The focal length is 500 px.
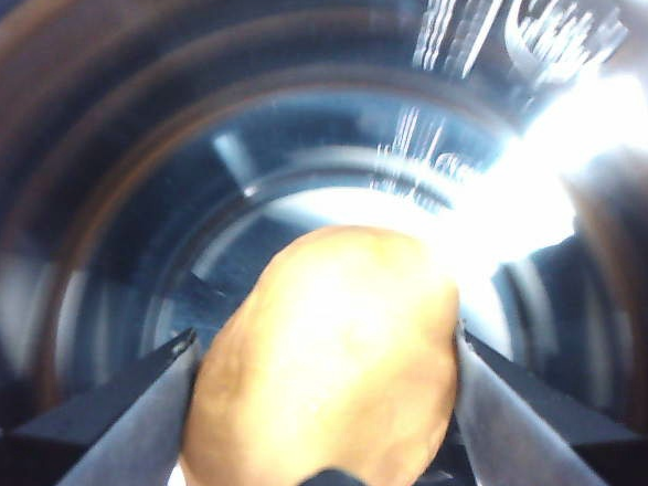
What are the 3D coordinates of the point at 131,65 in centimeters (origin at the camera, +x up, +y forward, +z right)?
(4.7, 13.4, -5.1)

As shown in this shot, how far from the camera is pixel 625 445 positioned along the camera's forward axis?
77 mm

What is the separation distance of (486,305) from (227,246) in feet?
0.321

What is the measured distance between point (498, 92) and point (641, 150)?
1.60 inches

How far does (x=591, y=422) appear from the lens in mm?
86

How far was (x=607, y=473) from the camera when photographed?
7.6 centimetres

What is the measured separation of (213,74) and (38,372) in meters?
0.104

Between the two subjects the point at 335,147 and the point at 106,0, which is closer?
the point at 106,0

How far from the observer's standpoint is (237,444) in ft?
0.336

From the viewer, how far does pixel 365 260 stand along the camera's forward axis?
0.119m

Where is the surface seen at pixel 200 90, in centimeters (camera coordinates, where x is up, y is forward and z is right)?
(4.7, 15.3, -3.8)

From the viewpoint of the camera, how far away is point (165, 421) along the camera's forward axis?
0.111 meters

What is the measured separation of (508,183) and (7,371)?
0.528 feet

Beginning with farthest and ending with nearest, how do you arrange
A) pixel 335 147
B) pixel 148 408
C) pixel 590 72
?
pixel 335 147 > pixel 590 72 > pixel 148 408

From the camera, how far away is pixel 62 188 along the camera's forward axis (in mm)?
144

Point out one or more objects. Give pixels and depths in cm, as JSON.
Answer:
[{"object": "brown-orange potato", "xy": [326, 368], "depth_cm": 10.7}]

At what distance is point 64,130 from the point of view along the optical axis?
0.442 ft

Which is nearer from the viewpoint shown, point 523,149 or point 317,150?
point 523,149
